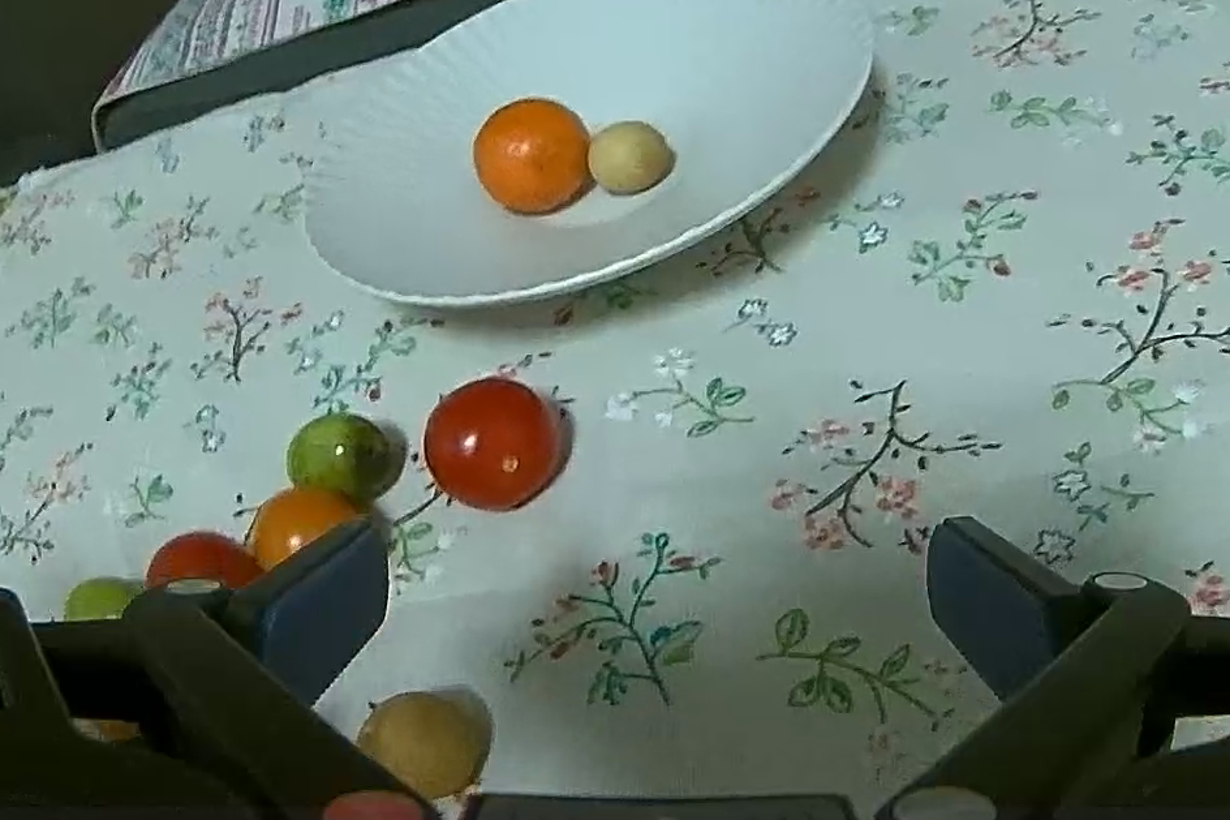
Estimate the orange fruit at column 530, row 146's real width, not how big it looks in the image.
About 0.040m, judging by the image.

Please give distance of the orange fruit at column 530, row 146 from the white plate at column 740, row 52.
About 0.091m.

